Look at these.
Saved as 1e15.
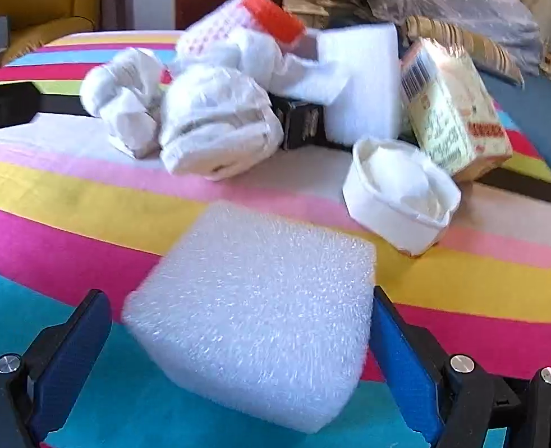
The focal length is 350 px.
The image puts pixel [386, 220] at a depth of 182 mm.
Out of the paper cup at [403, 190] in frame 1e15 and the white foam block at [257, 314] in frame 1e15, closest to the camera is the white foam block.
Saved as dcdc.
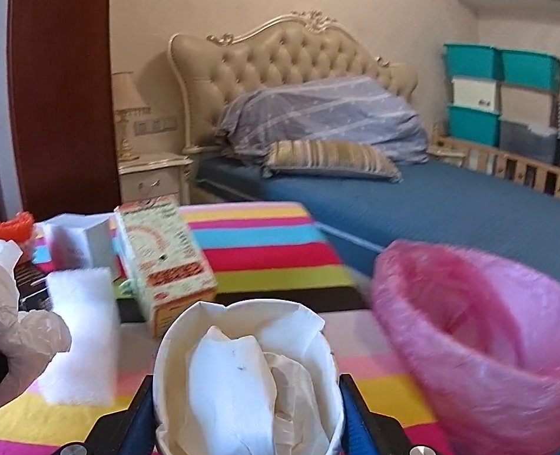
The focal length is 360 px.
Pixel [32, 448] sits 148 mm from the camera.
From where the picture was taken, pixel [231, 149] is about 1988 mm away.
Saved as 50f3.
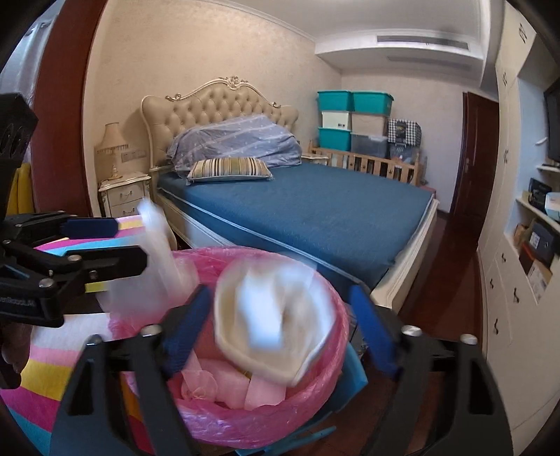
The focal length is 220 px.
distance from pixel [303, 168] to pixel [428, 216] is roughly 1224 mm
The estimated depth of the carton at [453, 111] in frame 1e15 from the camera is 201 mm.
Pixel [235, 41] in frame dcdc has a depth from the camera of 2080 mm.
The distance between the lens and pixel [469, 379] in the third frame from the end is 69 mm.
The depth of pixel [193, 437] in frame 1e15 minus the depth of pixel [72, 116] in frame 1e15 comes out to -170 mm.
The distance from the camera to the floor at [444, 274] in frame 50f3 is 1499 mm.
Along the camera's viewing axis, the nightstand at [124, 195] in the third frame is 1374 mm out.
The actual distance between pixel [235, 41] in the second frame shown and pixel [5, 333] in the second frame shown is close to 2317 mm.
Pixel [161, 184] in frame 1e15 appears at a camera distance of 214 mm.
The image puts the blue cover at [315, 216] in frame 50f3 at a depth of 823 mm.
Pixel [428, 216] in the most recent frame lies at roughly 1194 mm from the camera.
